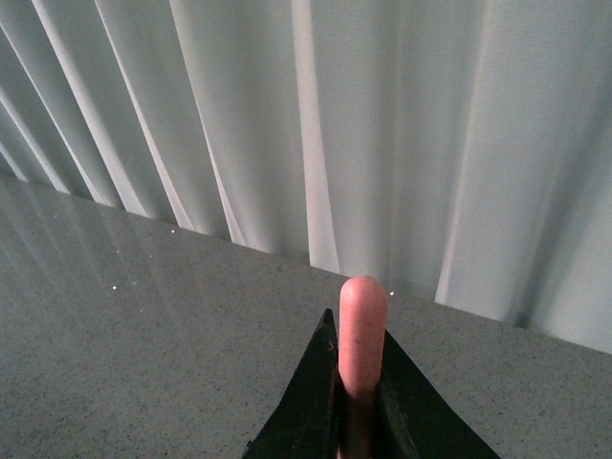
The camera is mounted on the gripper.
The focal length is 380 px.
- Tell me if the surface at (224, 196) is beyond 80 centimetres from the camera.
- No.
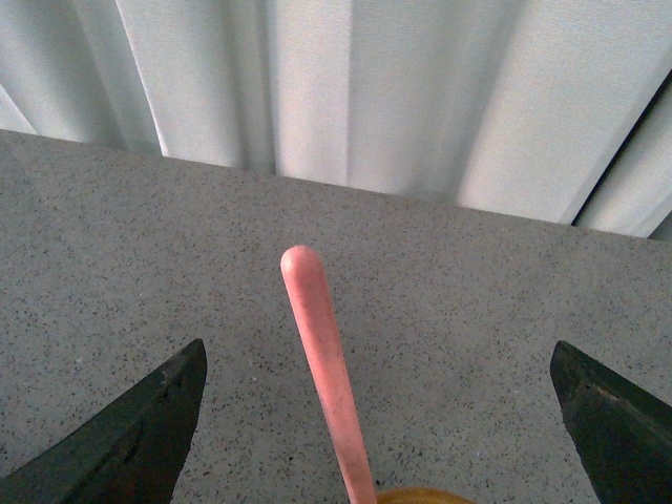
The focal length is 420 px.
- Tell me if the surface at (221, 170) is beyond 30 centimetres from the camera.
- Yes.
